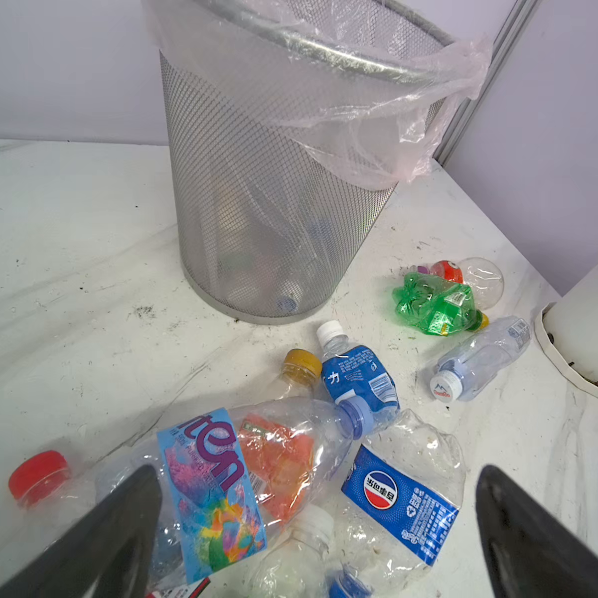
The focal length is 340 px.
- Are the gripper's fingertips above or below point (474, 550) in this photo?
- Above.
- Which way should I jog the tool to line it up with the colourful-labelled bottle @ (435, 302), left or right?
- Right.
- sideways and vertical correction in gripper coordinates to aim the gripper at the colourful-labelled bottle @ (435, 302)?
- Right 0.155 metres, down 0.121 metres.
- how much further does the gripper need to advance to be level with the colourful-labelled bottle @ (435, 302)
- 0.330 metres.
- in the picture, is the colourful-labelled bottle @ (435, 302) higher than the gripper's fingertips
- Yes.
